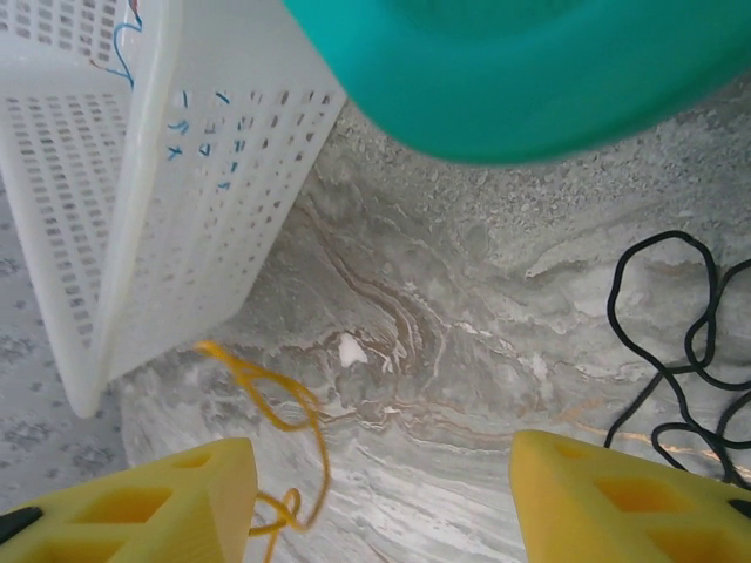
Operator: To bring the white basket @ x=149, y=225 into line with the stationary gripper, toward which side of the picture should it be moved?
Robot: Right.
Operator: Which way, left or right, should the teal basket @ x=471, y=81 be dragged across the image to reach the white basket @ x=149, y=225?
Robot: Left.
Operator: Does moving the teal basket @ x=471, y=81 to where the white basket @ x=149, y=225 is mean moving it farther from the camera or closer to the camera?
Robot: Farther.
